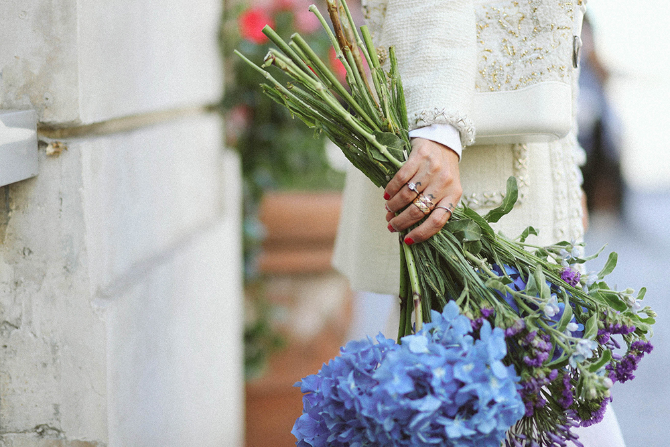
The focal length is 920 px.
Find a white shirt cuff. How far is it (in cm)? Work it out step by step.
Location: (440, 136)
Edge pixels: (409, 131), (460, 142)
Size in pixels = √((460 − 409)² + (142 − 131)²) = 52 px
Real size ≈ 7.0 cm
Depth = focal length × real size / size in pixels = 920 × 7.0 / 52 = 123.8 cm
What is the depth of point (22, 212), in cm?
127.5
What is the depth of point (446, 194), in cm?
120.8
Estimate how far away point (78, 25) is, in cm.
125.1
